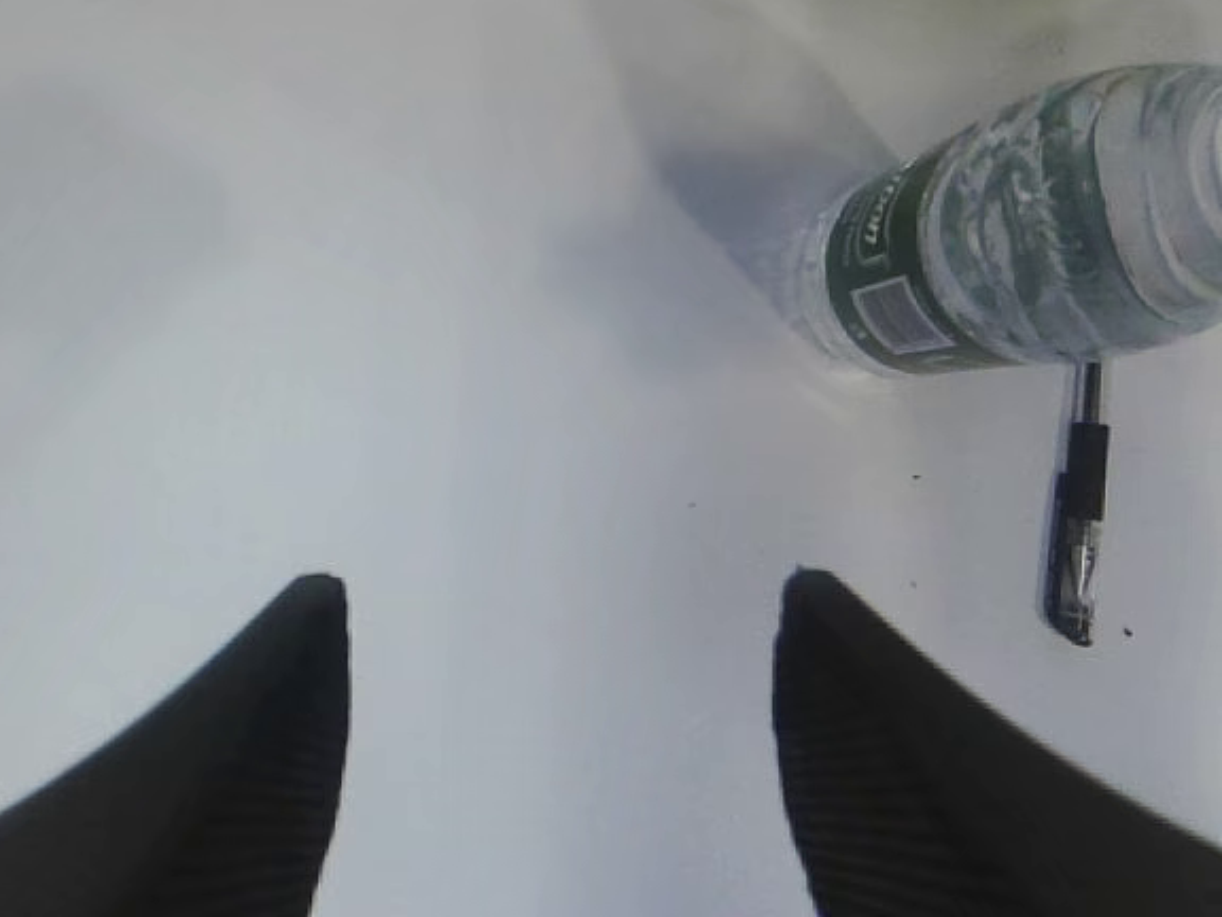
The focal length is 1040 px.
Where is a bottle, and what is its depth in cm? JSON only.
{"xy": [1055, 236], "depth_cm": 20.6}
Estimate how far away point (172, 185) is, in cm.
29.7
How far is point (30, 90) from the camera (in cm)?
29.3
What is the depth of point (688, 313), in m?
0.317
